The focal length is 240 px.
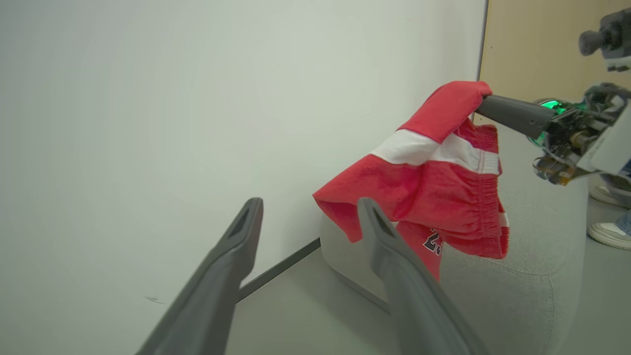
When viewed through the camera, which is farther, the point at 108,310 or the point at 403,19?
the point at 403,19

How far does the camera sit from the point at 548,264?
0.408 meters

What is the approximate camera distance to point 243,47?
0.659 meters

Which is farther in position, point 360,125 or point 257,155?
point 360,125

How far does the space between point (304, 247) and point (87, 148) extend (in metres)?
0.765

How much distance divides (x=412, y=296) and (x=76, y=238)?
29.10 inches

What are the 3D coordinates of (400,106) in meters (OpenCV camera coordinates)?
(0.434, -0.419, 1.213)

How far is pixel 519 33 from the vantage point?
5.288 feet

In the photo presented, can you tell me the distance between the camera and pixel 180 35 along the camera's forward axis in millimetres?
560

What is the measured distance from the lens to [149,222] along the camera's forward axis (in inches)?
24.18

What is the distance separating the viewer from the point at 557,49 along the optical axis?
1503mm

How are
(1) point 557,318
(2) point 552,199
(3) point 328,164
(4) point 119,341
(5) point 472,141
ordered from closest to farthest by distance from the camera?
(5) point 472,141, (1) point 557,318, (2) point 552,199, (4) point 119,341, (3) point 328,164

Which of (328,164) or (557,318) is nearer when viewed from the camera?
(557,318)

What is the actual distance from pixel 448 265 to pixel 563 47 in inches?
80.24

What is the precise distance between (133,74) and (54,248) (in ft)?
1.409

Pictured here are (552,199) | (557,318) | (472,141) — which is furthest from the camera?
(552,199)

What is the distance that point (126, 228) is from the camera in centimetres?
58.6

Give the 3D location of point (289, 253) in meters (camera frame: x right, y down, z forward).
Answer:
(-0.106, 0.262, 0.965)

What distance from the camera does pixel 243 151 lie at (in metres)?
0.736

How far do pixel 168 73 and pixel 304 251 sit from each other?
775 millimetres

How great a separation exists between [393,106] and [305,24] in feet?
1.959

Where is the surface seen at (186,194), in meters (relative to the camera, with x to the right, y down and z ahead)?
(-0.359, 0.014, 0.660)

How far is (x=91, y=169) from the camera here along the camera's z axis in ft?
1.699
